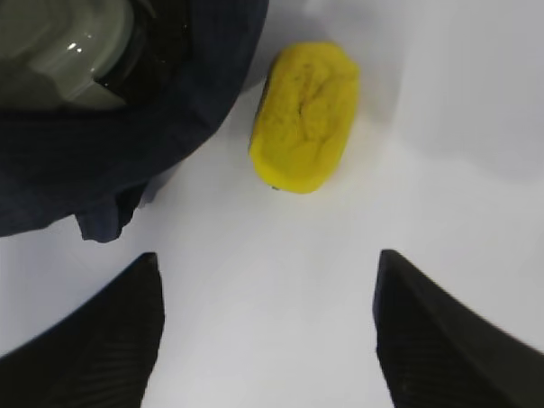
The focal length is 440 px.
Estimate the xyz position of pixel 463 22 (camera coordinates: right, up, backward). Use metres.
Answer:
(0.087, 0.082, -0.200)

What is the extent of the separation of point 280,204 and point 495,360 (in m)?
0.165

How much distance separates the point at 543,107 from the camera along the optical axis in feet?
0.610

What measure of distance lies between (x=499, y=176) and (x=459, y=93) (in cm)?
4.1

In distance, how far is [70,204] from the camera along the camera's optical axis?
0.169 m

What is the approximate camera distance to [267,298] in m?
0.232

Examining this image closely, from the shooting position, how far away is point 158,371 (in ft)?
0.839

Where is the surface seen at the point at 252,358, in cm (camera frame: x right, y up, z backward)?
(-1.0, -8.0, -23.3)

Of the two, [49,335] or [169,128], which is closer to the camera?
[49,335]

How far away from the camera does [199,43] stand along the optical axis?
0.595ft

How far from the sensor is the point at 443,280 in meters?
0.198

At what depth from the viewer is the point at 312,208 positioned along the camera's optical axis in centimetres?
22.4

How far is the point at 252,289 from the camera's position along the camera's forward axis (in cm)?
23.5

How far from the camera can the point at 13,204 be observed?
0.160 m

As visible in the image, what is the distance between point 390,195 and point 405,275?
0.112m

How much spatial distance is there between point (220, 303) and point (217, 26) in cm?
14.2

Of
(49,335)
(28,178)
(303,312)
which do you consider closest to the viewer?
(49,335)

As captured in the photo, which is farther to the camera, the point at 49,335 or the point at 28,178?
the point at 28,178

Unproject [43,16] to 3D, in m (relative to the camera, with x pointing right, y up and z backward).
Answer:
(-0.096, 0.079, -0.185)

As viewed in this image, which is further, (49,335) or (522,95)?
(522,95)

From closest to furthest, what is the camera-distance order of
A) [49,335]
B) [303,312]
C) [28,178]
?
[49,335] → [28,178] → [303,312]

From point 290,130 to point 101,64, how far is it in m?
0.085

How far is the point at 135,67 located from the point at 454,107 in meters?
0.144
